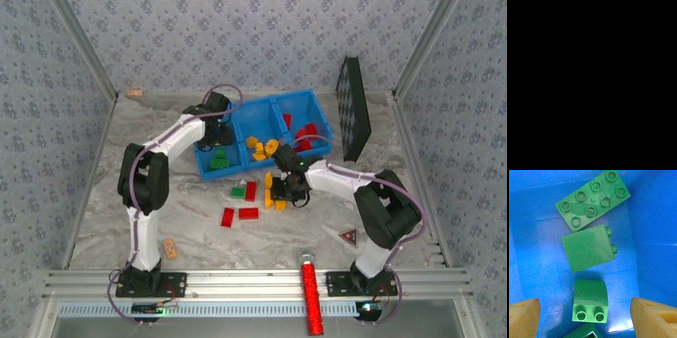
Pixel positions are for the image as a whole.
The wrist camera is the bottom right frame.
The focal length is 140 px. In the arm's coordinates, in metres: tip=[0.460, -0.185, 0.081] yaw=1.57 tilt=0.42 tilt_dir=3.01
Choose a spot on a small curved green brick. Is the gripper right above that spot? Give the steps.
Small curved green brick: pixel (590, 292)
Going straight down, the gripper lands at: (582, 289)
Offset right in the picture ≈ 0.007 m
Offset up in the picture ≈ -0.003 m
Picture right, in the arm's axes = (cos(yaw), sin(yaw)) = (cos(1.57), sin(1.57)) = (0.001, 1.000)
Picture up, in the arm's axes = (-sin(yaw), cos(yaw)) = (-1.000, 0.001)
Move = offset right × picture right + offset up × picture up = 0.007 × (0.001, 1.000) + (-0.003) × (-1.000, 0.001) = (0.003, 0.007) m
Target = tip + move = (0.460, -0.185) + (0.003, 0.007) = (0.463, -0.178) m
Length of the move = √(0.003² + 0.007²) = 0.008 m
Lined up (within 0.02 m)? 0.008 < 0.02, so yes
